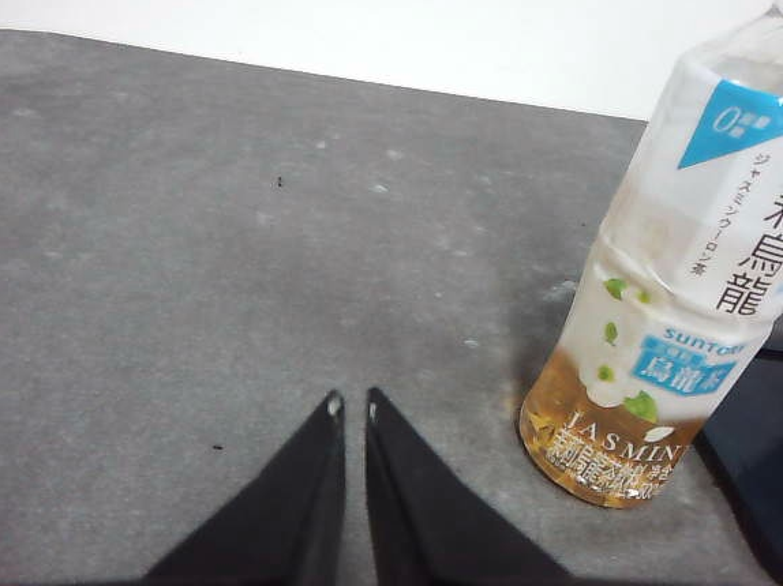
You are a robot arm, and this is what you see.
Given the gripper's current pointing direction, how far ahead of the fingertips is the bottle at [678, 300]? Around 7.4cm to go.
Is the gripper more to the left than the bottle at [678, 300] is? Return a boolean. True
